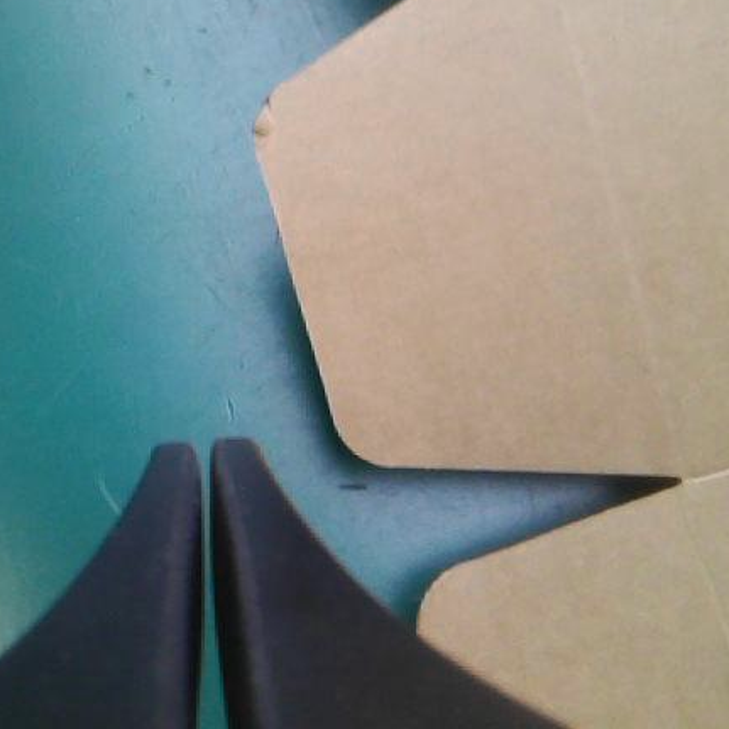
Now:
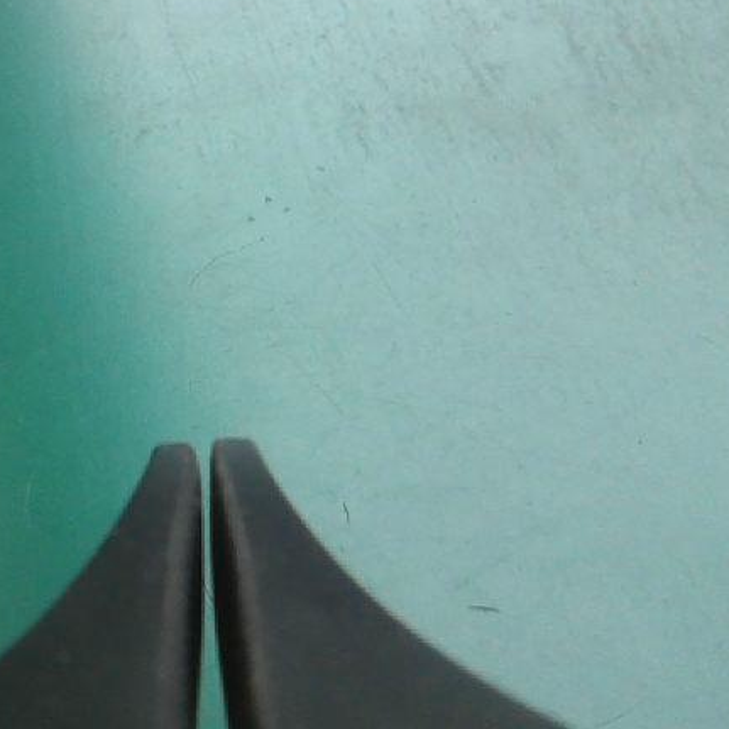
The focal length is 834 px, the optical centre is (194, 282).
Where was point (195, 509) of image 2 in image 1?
on the gripper
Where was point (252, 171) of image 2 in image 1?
[130, 36]
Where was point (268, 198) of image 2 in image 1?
[146, 69]
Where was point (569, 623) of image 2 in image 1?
[426, 494]
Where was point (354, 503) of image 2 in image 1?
[238, 397]
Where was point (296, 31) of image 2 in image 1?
out of view
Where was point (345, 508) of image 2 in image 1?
[230, 403]
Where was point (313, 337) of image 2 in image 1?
[198, 229]
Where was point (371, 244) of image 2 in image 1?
[255, 119]
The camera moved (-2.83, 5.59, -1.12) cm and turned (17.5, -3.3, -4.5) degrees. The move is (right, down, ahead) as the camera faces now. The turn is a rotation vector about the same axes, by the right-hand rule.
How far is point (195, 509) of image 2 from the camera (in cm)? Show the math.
In image 1: it moves with the camera, so can't triangulate
Depth by eye ≈ 9.6 cm
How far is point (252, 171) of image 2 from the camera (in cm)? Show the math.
In image 1: (130, 36)
Lens distortion: small
Without the rotation = (130, 36) rotated by (-17.5, 3.3, 4.5) degrees = (189, 295)
Shift in y = 295 − 171 = 124 px
Pixels from centre = 295 − 282 = 13 px
Depth = (focal length × move down − pixels from centre × move ahead) ÷ shift = (834 × 5.59 − 13 × (-1.12)) ÷ 124 = (4662.06 − (-14.56)) ÷ 124 = 4676.62 ÷ 124 = 37.7 cm
